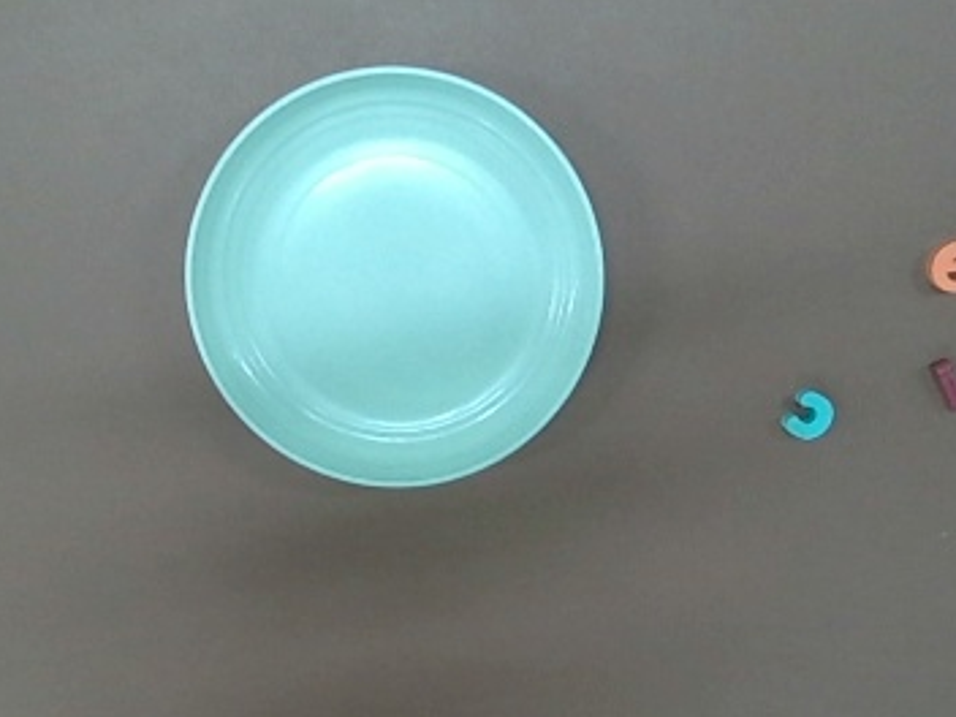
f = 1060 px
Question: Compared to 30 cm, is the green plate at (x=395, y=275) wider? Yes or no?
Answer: No

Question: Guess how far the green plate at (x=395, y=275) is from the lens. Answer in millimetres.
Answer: 515 mm

